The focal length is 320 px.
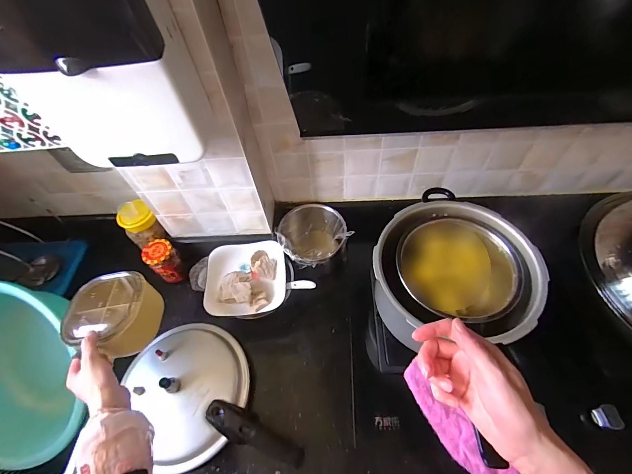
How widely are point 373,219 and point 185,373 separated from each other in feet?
1.735

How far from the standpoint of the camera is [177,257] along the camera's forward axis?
745mm

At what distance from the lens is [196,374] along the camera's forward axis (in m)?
0.621

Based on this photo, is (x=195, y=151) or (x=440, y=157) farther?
(x=440, y=157)

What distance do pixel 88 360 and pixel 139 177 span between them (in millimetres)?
318

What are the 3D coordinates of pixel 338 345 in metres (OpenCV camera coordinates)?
(0.048, 0.232, 0.675)

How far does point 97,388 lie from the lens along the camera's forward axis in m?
0.443

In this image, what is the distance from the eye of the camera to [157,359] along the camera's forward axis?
2.087ft

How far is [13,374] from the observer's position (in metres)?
0.720

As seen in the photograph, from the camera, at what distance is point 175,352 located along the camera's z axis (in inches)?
25.52

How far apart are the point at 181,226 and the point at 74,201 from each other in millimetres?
269

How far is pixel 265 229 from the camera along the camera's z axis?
0.723m

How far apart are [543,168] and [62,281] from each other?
1.154 m

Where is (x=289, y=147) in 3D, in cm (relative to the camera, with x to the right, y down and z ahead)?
(-5.4, -18.2, 64.4)

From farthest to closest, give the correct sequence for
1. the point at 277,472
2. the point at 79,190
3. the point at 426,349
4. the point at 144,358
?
the point at 79,190 → the point at 144,358 → the point at 277,472 → the point at 426,349

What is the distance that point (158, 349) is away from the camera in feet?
2.096

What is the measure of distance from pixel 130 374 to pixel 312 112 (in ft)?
2.199

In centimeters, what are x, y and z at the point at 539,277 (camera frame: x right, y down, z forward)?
(35.0, 6.3, 49.3)

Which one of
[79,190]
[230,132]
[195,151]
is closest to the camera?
[195,151]

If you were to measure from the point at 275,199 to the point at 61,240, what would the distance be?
52.7 cm

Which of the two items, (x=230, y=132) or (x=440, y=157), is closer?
(x=230, y=132)

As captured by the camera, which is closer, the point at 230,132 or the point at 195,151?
the point at 195,151

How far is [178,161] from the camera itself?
17.78 inches
